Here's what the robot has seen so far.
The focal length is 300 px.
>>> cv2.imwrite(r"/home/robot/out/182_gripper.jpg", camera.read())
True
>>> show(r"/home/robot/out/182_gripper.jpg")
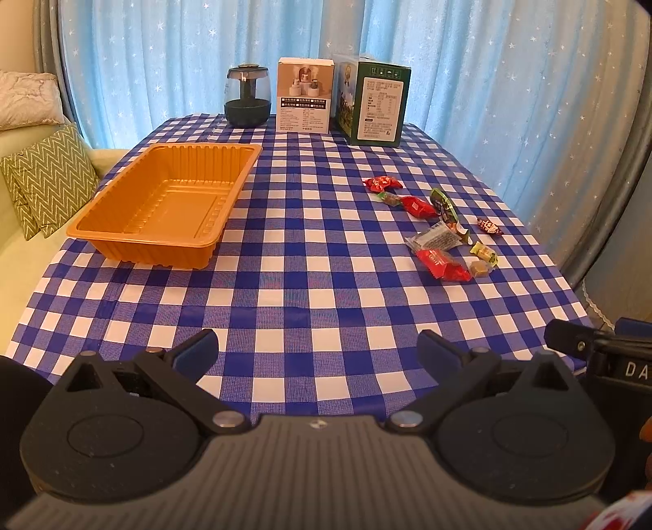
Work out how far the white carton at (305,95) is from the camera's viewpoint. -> 65cm.
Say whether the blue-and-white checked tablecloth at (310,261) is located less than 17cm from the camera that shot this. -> No.
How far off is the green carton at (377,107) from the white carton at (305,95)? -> 18cm.
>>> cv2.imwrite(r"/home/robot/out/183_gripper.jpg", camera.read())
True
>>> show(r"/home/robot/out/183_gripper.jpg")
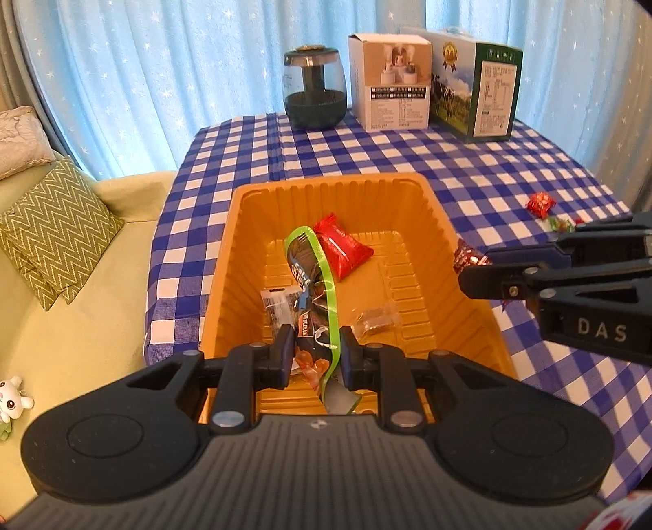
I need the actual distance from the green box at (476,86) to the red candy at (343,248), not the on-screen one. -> 39cm.
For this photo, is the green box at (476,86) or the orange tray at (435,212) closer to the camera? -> The orange tray.
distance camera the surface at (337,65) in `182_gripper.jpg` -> 69cm.
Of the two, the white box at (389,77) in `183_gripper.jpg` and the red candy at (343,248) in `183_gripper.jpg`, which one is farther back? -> The white box.
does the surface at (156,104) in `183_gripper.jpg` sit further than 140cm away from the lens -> No.
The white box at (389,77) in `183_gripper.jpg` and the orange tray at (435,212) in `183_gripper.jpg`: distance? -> 34cm.
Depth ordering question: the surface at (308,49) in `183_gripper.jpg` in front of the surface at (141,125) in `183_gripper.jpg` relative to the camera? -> Yes.
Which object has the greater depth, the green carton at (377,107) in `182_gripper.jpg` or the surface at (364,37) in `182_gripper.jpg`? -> The surface at (364,37) in `182_gripper.jpg`.
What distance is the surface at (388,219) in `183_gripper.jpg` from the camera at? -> 34cm.
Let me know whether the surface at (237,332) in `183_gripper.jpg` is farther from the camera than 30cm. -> No.
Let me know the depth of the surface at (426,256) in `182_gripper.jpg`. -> 36cm.
